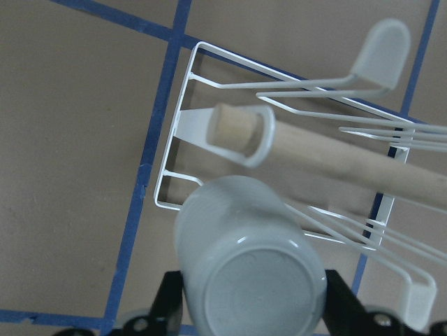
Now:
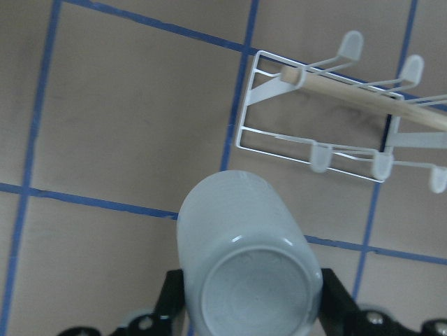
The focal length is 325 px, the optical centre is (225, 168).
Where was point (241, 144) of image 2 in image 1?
[161, 198]
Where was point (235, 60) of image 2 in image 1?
[156, 55]
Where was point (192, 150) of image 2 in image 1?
[74, 208]
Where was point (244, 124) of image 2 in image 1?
[168, 167]
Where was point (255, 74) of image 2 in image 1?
[191, 82]
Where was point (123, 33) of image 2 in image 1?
out of view
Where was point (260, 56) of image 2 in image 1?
[201, 50]
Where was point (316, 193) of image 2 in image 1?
hidden
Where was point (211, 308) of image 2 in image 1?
moved
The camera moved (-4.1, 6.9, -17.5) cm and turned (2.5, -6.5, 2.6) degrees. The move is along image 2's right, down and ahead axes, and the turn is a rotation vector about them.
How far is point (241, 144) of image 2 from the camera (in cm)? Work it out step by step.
Match in image 1: (161, 198)
Lens distortion: small
Without the rotation = (161, 198) rotated by (-2.5, 6.5, -2.6) degrees = (200, 214)
Disparity in y = 214 - 144 = 70 px
Pixels from centre = 214 - 168 = 46 px
Depth = (focal length * move down - pixels from centre * move ahead) / disparity = (325 * 6.9 - 46 * (-17.5)) / 70 = (2242.5 - (-805)) / 70 = 3047.5 / 70 = 43.5 cm
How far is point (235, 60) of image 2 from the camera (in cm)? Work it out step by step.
Match in image 1: (156, 55)
Lens distortion: small
Without the rotation = (156, 55) rotated by (-2.5, 6.5, -2.6) degrees = (190, 75)
Disparity in x = 190 - 235 = -45 px
Pixels from centre = 190 - 225 = -35 px
Depth = (focal length * move right - pixels from centre * move ahead) / disparity = (325 * (-4.1) - (-35) * (-17.5)) / (-45) = (-1332.5 - 612.5) / (-45) = -1945 / (-45) = 43.2 cm
